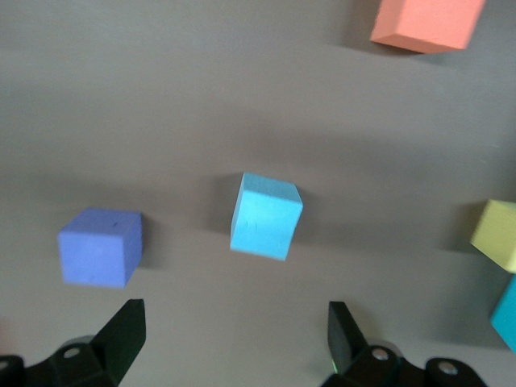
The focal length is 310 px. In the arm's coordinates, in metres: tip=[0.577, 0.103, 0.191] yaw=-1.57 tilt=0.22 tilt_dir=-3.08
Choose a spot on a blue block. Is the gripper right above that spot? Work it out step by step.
Blue block: pixel (101, 242)
Spot straight below the gripper: (244, 209)
Offset right in the picture ≈ -0.142 m
Offset up in the picture ≈ -0.032 m
Picture right, in the arm's axes = (cos(yaw), sin(yaw)) = (cos(-1.57), sin(-1.57)) = (0.001, -1.000)
Picture up, in the arm's axes = (-sin(yaw), cos(yaw)) = (1.000, 0.001)
Move = offset right × picture right + offset up × picture up = -0.142 × (0.001, -1.000) + (-0.032) × (1.000, 0.001) = (-0.032, 0.142) m
Goal = tip + move = (0.577, 0.103) + (-0.032, 0.142) = (0.545, 0.245) m
Length of the move = √((-0.032)² + 0.142²) = 0.146 m
Lined up (within 0.02 m)? 0.146 ≥ 0.02, so no
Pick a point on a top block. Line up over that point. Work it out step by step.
Top block: pixel (422, 26)
Spot straight below the gripper: (244, 209)
Offset right in the picture ≈ 0.143 m
Offset up in the picture ≈ 0.155 m
Picture right, in the arm's axes = (cos(yaw), sin(yaw)) = (cos(-1.57), sin(-1.57)) = (0.001, -1.000)
Picture up, in the arm's axes = (-sin(yaw), cos(yaw)) = (1.000, 0.001)
Move = offset right × picture right + offset up × picture up = 0.143 × (0.001, -1.000) + 0.155 × (1.000, 0.001) = (0.155, -0.143) m
Goal = tip + move = (0.577, 0.103) + (0.155, -0.143) = (0.732, -0.040) m
Length of the move = √(0.155² + (-0.143)²) = 0.211 m
Lined up to begin with (within 0.02 m)? 0.211 ≥ 0.02, so no
